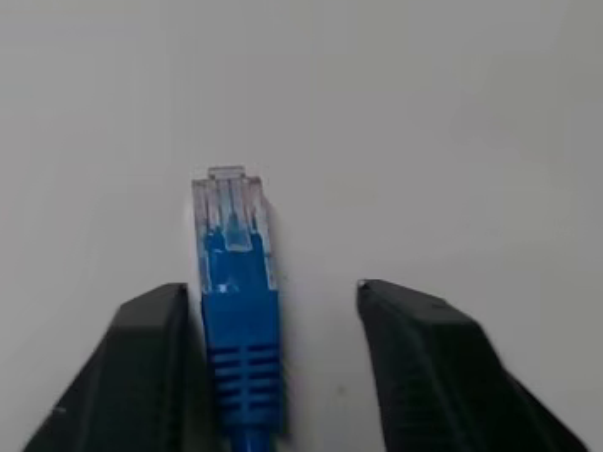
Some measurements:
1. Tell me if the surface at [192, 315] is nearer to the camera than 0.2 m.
yes
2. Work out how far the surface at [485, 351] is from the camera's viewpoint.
Along the camera's viewing axis, the surface at [485, 351] is 0.08 m out.
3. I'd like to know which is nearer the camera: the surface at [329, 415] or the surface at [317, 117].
Comparing the surface at [329, 415] and the surface at [317, 117], the smaller distance from the camera belongs to the surface at [329, 415].
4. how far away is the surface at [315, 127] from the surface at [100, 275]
Measured point to point, the surface at [100, 275] and the surface at [315, 127] are 0.05 m apart.
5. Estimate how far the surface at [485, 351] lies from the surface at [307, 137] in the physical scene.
Between the surface at [307, 137] and the surface at [485, 351], the distance is 0.06 m.
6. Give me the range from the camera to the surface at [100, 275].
The range from the camera to the surface at [100, 275] is 0.10 m.
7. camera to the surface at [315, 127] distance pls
The camera is separated from the surface at [315, 127] by 0.12 m.
